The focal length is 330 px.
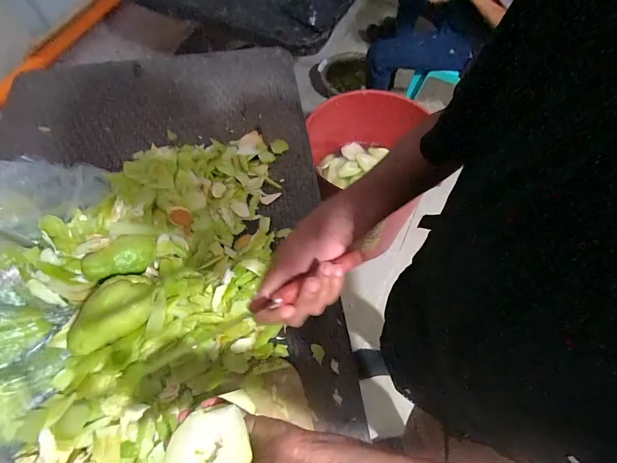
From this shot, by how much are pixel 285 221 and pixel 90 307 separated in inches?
14.34

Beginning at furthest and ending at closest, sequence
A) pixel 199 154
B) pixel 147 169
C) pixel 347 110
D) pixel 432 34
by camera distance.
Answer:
pixel 432 34, pixel 347 110, pixel 199 154, pixel 147 169

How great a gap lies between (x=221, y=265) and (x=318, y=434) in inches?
15.07

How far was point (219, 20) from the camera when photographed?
1216mm

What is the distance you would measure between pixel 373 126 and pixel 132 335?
1.10 m

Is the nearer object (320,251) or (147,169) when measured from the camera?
(320,251)

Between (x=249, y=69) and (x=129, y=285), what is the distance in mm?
727

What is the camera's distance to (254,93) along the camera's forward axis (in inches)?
33.19

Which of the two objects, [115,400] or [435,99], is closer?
[115,400]

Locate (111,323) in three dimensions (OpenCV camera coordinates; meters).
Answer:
(-0.284, 0.132, 0.472)

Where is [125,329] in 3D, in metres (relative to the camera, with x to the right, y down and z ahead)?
(-0.274, 0.147, 0.491)

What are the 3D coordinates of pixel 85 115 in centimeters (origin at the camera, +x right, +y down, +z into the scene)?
(-54.0, -28.1, 79.6)

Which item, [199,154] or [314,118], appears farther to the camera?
[314,118]

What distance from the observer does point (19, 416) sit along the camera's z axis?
0.45 m

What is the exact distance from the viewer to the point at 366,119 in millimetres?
1247

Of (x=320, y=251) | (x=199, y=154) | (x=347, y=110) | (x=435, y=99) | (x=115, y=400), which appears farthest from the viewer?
(x=435, y=99)

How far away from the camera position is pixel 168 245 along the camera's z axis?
1.970 feet

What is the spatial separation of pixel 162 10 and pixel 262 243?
1010mm

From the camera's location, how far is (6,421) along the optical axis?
44.7 centimetres

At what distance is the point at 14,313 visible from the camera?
45.6cm

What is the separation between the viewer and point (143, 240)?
57.4 cm

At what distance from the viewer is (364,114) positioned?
48.19 inches

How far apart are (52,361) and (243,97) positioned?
2.205 ft
